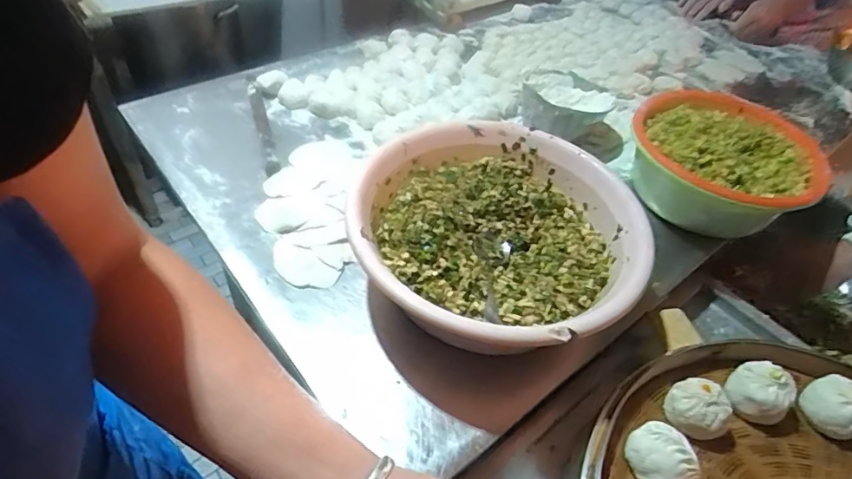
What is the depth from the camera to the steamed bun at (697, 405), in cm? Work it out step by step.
Opposite edges: (663, 409), (732, 409)
Physical size across the view ≈ 7.6 cm
Size in pixels = 732 - 663 = 69 px
Focal length ≈ 500 px
Distance = focal length × physical size / size in pixels = 500 × 7.6 / 69 = 55.1 cm
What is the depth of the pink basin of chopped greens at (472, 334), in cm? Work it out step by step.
Opposite edges: (346, 233), (653, 233)
Physical size across the view ≈ 38.6 cm
Size in pixels = 653 - 346 = 307 px
Distance = focal length × physical size / size in pixels = 500 × 38.6 / 307 = 62.9 cm
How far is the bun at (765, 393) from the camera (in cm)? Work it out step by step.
Opposite edges: (724, 390), (798, 390)
Physical size across the view ≈ 8.3 cm
Size in pixels = 798 - 724 = 74 px
Distance = focal length × physical size / size in pixels = 500 × 8.3 / 74 = 56.1 cm
